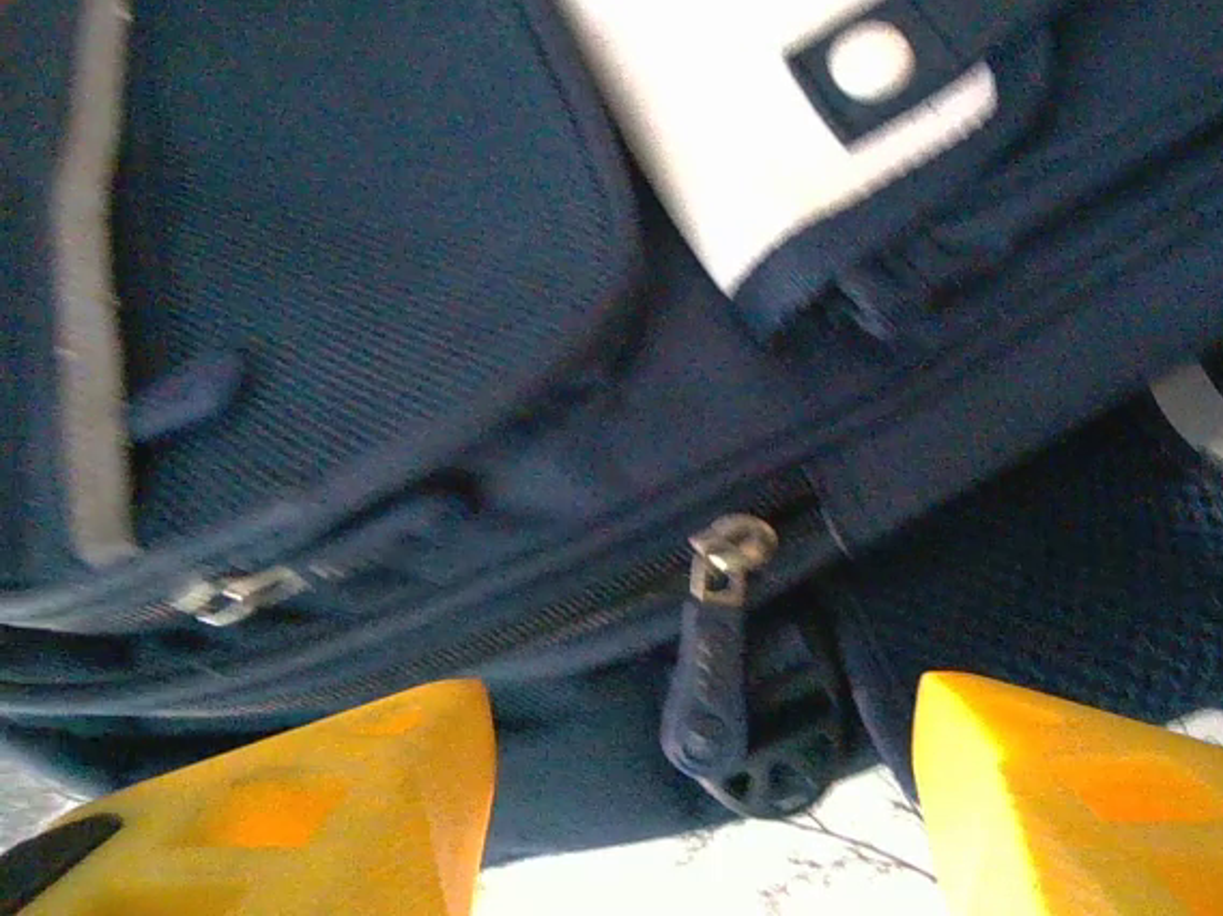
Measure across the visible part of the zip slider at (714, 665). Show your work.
Actual size ≈ 4.4 cm
Edges: (699, 777), (736, 513)
Apparent size = √((736 - 699)² + (777 - 513)²) = 267 px
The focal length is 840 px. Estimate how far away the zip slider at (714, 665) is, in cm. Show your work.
Depth = focal length × actual size / apparent size = 840 × 4.4 / 267 = 13.8 cm
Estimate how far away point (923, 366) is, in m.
0.140
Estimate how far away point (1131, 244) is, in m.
0.136
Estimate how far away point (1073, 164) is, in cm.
13.3
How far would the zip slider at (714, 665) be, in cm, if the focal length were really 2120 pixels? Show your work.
Depth = focal length × actual size / apparent size = 2120 × 4.4 / 267 = 34.9 cm
